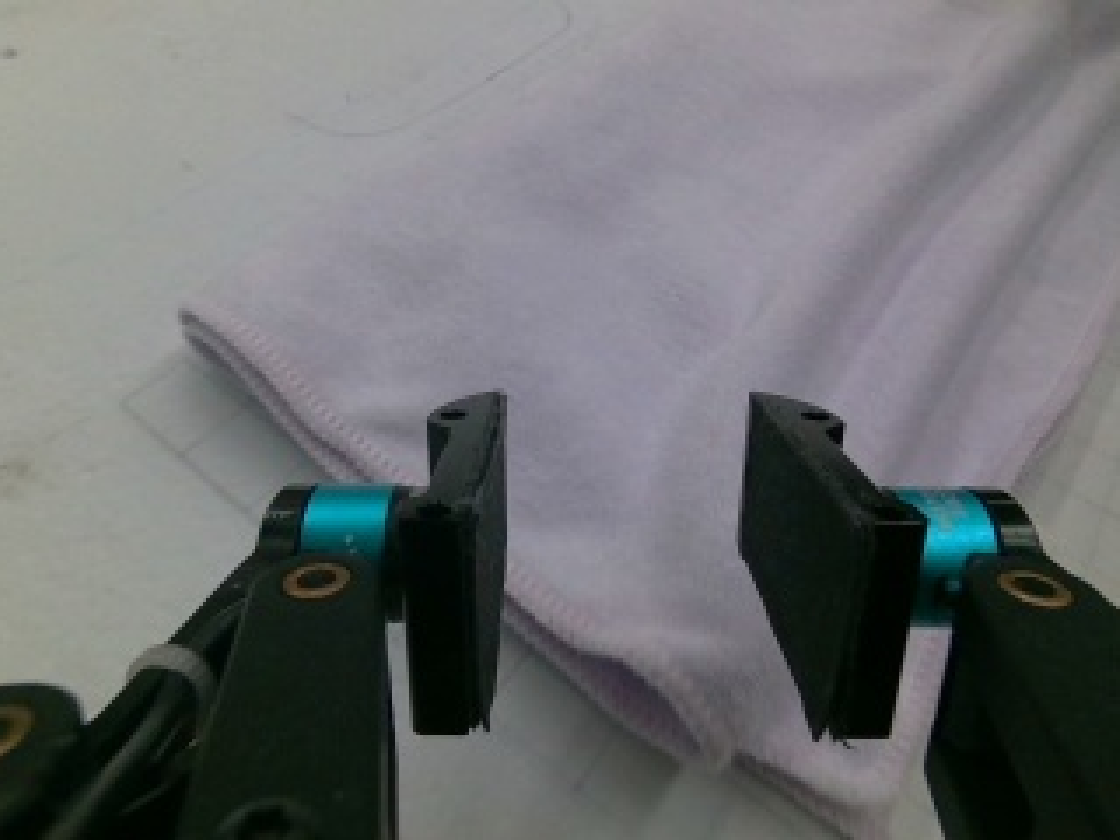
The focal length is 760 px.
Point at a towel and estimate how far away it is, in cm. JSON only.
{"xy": [817, 201], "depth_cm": 25.4}
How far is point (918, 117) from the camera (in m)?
0.284
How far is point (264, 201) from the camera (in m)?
0.240
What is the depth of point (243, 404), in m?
0.192
